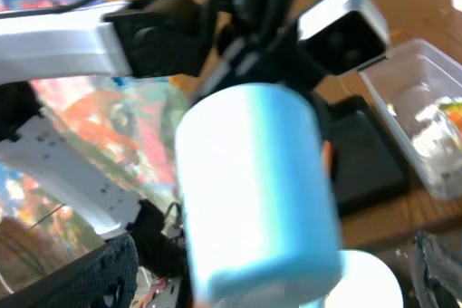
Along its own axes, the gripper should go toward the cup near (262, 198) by 0.2 centimeters left and 1.0 centimeters up.
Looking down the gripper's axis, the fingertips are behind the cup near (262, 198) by 2.1 centimeters.
